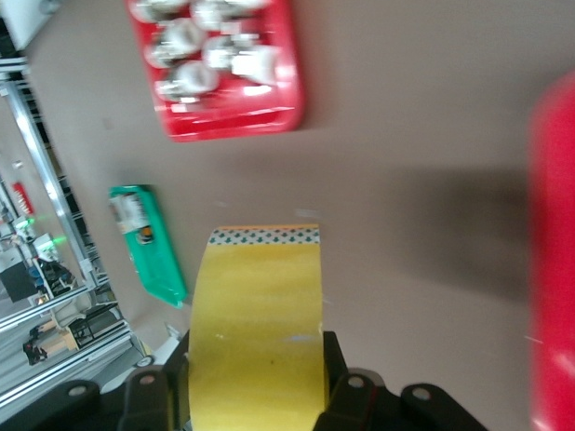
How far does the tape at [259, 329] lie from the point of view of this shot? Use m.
0.149

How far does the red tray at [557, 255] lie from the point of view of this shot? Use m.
0.258

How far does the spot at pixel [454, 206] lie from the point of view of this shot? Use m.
0.333

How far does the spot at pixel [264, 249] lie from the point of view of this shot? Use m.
0.181

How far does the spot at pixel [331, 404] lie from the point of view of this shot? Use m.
0.104

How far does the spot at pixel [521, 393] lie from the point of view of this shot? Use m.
0.350

